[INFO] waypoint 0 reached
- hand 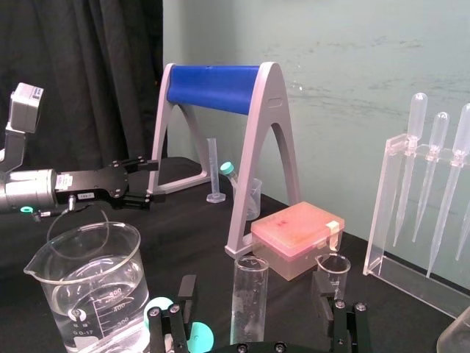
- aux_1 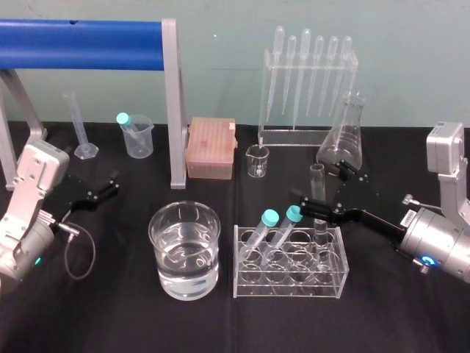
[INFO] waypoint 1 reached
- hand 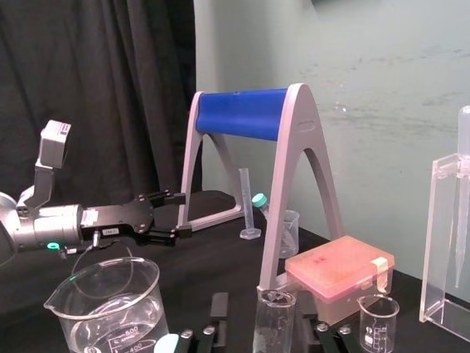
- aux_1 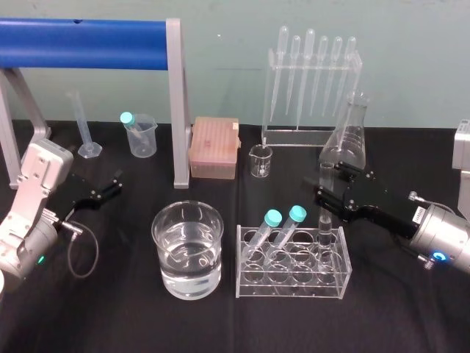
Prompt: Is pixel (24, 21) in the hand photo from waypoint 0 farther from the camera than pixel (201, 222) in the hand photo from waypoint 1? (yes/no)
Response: Yes.

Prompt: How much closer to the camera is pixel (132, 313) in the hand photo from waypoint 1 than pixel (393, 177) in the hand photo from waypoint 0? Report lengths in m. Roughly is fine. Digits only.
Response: 0.08

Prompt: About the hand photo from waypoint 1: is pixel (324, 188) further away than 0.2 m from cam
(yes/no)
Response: Yes.

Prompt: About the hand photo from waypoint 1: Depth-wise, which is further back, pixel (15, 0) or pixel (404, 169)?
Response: pixel (15, 0)

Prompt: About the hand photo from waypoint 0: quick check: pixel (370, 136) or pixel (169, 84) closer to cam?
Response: pixel (169, 84)

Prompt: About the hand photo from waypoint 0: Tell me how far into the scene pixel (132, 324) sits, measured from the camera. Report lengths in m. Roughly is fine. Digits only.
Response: 0.27

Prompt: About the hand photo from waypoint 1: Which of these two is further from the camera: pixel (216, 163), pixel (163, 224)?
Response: pixel (216, 163)

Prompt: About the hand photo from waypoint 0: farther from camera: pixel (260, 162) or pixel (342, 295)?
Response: pixel (260, 162)

